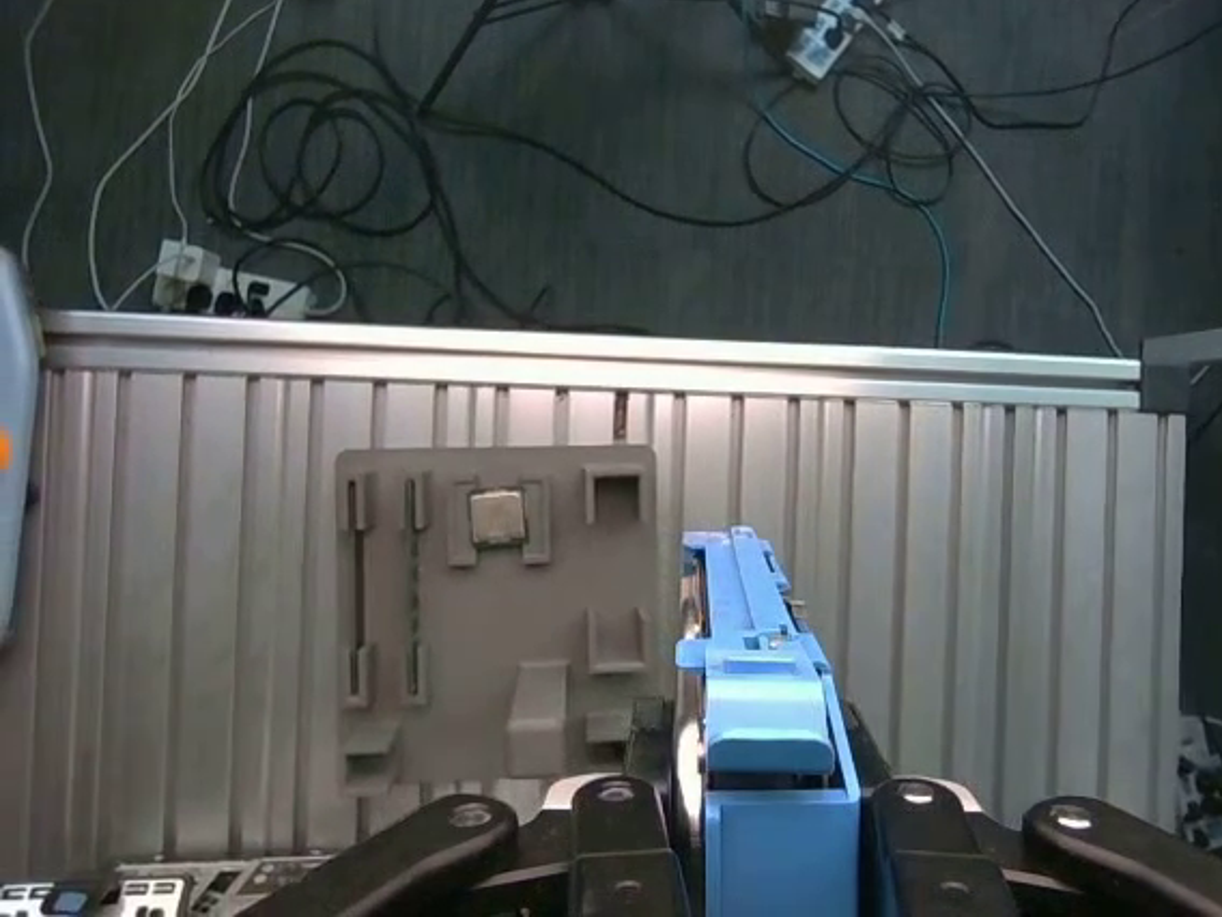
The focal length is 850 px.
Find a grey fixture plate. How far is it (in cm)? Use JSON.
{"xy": [498, 618], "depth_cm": 55.7}
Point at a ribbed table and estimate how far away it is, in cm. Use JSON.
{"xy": [969, 573], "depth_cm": 60.6}
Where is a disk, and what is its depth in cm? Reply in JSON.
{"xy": [691, 745], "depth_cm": 12.5}
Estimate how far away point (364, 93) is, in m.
1.392
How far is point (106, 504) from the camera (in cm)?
53.8
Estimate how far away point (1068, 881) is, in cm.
10.5
